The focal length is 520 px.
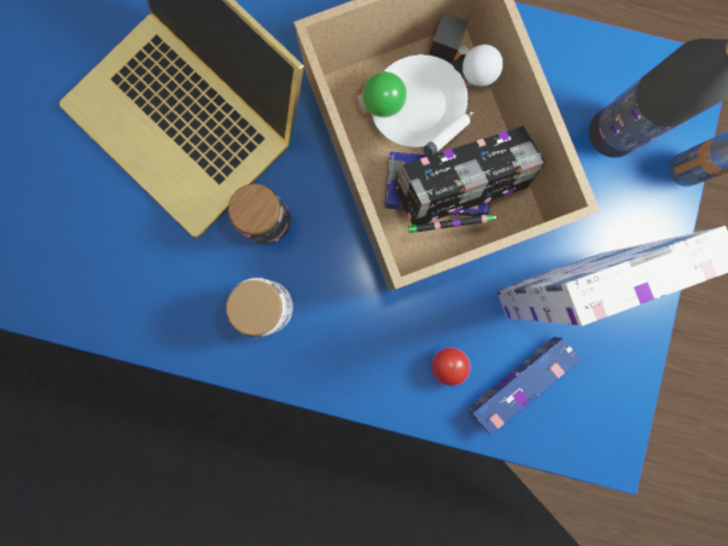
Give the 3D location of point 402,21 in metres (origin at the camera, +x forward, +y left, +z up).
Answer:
(0.810, -0.061, 0.394)

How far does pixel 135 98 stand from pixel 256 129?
21.3cm

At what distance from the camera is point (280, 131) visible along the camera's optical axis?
853 millimetres

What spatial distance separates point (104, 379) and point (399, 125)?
1.003 m

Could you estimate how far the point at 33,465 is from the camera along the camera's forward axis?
2.483ft

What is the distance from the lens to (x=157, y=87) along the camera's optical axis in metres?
0.879

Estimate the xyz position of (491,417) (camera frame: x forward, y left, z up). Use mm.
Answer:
(822, -202, -228)

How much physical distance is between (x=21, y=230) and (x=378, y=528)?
780 millimetres

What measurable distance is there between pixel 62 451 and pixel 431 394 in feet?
1.982

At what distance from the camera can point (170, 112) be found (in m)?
0.877

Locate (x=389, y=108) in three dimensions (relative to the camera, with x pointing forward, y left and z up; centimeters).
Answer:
(76.1, -3.7, 24.2)

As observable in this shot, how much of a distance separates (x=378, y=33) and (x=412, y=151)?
19.4 cm

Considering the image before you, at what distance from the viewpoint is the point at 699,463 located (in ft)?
5.776

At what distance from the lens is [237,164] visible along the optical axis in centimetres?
87.2

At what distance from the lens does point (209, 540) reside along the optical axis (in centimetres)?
67.8

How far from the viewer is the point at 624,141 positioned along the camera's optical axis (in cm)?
81.6

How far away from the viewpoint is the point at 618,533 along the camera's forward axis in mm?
1746

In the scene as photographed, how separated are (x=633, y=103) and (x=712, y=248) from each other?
27.2cm
